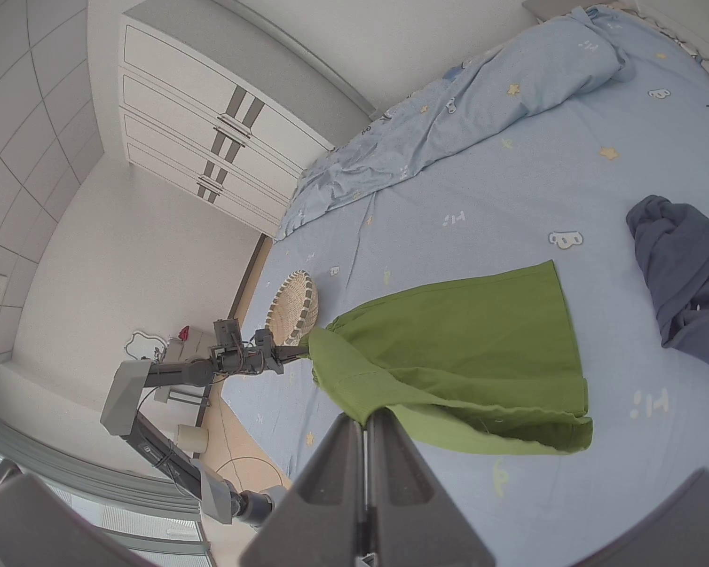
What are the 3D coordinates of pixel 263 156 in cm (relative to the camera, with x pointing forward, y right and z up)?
(147.8, -61.7, 85.4)

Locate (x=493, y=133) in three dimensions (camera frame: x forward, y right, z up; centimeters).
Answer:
(47.8, 33.2, 36.0)

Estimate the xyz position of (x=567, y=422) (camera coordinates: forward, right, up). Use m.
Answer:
(0.197, 0.243, -0.159)

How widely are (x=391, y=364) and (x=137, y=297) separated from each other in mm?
3601

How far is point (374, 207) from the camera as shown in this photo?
29.37 inches

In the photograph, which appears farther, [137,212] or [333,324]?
[137,212]

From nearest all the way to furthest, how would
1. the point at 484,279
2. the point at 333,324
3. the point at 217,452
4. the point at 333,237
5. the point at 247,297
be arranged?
the point at 484,279, the point at 333,324, the point at 333,237, the point at 217,452, the point at 247,297

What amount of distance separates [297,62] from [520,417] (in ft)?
6.18

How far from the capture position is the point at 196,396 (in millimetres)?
2943

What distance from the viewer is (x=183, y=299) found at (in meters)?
2.89

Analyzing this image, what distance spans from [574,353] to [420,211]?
447 mm

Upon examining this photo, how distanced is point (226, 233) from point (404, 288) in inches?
134.60

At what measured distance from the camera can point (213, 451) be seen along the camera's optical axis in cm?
231.0

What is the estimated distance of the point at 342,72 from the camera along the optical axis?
1267mm

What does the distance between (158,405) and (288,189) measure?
3.28m

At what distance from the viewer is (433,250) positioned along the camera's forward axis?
49.5 centimetres

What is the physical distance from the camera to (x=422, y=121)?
0.63m

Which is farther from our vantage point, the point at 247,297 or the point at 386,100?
the point at 247,297

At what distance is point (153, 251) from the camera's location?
2666 millimetres

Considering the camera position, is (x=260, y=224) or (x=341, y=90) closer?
(x=341, y=90)

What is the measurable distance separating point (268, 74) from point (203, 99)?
16.47 inches

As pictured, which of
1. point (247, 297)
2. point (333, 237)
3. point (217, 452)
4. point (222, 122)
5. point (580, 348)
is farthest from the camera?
point (247, 297)

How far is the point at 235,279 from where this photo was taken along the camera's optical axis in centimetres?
332.1
